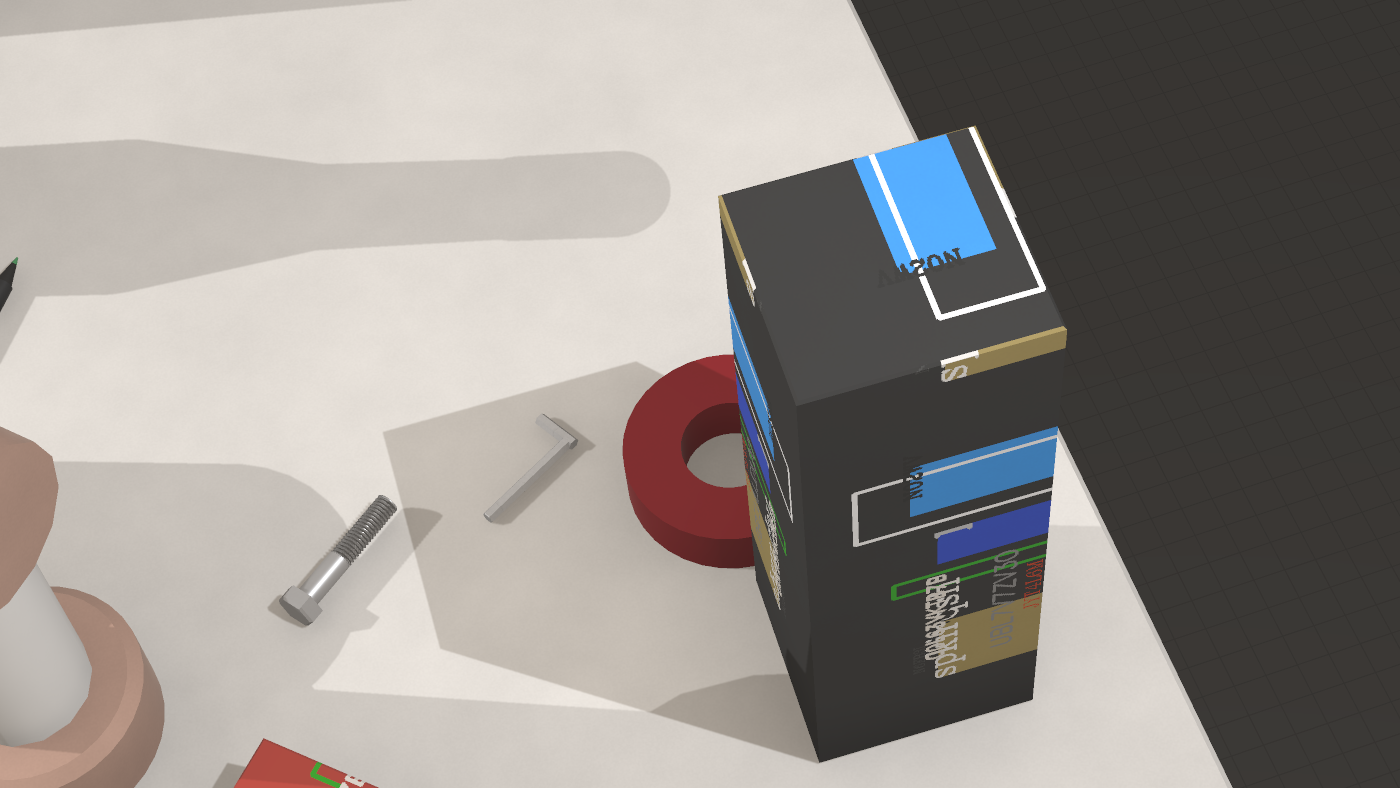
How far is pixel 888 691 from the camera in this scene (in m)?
0.774

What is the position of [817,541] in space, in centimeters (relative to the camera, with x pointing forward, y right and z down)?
(68.8, 3.1, 3.9)

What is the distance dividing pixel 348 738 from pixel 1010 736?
0.205 metres

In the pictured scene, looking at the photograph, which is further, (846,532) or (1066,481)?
(1066,481)

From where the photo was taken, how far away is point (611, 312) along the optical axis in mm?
898

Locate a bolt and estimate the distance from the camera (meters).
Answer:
(336, 563), 0.840 meters

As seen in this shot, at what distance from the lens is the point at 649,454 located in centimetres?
84.4

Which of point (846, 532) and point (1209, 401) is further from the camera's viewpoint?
point (1209, 401)

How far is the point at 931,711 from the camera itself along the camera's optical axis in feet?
2.606

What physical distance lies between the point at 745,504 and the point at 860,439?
0.602 feet

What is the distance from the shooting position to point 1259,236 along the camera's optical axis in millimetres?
1695

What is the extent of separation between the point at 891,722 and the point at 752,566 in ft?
0.253

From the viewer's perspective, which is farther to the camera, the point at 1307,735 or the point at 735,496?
the point at 1307,735

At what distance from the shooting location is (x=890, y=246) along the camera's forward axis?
2.141 feet

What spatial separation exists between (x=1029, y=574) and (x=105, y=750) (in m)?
0.280

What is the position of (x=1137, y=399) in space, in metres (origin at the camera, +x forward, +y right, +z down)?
(1.635, 0.272, 0.003)

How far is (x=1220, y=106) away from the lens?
175.4 cm

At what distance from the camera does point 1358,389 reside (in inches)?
64.10
